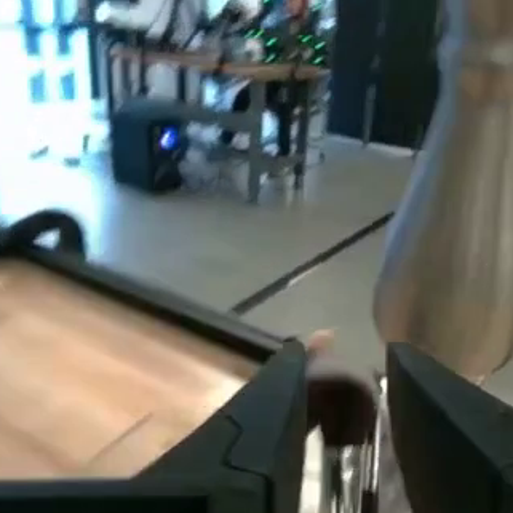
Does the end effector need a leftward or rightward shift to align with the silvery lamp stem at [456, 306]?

right

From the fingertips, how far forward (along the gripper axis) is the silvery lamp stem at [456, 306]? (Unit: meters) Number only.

0.064

